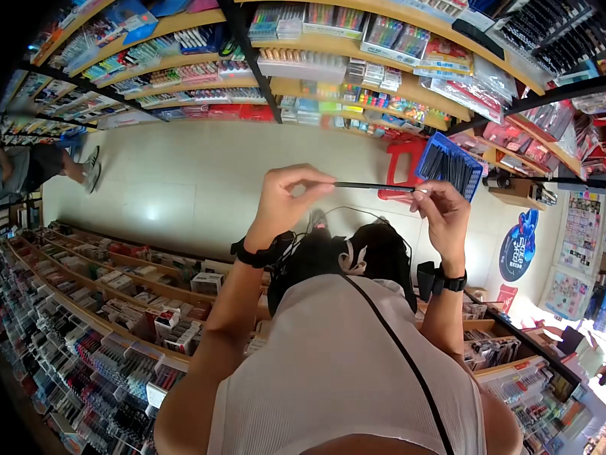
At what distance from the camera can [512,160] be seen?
1.044m

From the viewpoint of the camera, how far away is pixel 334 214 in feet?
4.664

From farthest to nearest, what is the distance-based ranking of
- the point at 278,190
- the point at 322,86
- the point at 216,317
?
the point at 322,86 > the point at 216,317 > the point at 278,190

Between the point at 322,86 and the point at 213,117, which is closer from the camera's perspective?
the point at 322,86

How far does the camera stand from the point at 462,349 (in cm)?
32.5

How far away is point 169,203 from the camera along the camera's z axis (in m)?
1.494

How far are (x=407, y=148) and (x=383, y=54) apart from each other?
0.806 metres

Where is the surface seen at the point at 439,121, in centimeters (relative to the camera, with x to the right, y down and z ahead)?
(62.3, -51.4, 88.5)

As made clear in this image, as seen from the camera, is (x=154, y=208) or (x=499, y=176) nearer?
(x=499, y=176)

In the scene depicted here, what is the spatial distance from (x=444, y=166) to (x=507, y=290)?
1762 millimetres

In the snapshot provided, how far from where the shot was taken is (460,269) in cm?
30.1

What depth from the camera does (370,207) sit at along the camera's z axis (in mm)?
1461

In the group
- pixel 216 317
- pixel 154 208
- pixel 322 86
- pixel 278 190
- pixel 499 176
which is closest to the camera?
pixel 278 190

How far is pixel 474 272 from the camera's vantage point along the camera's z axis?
1544mm

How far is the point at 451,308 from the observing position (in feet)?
1.038

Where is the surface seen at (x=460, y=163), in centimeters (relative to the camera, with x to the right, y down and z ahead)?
(76.1, -33.1, 92.9)

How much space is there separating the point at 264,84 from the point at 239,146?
1.840 feet

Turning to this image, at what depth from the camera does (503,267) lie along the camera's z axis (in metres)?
1.548

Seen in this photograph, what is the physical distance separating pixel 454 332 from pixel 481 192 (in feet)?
5.198

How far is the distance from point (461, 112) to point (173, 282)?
5.420 feet

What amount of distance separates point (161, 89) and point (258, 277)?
1.113m

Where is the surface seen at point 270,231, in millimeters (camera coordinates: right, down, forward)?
(-47, 5, 344)
